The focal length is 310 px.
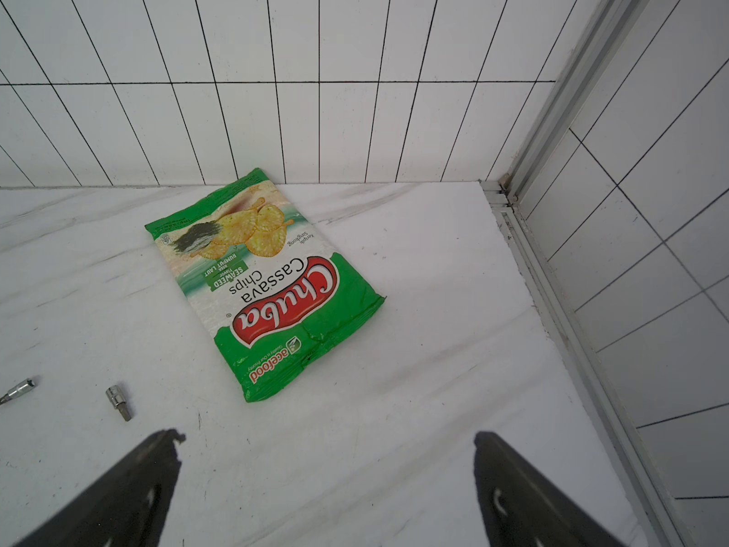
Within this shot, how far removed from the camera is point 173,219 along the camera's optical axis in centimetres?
39.5

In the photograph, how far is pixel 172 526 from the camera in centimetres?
23.0

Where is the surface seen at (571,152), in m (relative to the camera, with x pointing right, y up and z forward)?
(0.272, 0.151, 0.447)

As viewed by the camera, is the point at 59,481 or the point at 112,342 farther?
the point at 112,342

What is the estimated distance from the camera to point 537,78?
433mm

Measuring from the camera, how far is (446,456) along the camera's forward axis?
0.951ft

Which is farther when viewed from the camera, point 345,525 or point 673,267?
point 673,267

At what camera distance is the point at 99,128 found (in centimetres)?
38.2

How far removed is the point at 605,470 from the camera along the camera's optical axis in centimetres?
30.5

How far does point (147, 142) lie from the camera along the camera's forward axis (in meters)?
0.41

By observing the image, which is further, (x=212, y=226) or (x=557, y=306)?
(x=557, y=306)

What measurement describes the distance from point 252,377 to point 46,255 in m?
0.34

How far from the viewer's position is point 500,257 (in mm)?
439

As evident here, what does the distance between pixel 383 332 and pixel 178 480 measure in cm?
23.3

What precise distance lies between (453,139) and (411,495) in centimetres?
43.2

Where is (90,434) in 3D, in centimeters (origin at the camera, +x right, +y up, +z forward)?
(-25.5, -13.9, 25.4)

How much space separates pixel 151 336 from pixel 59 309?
12.1cm
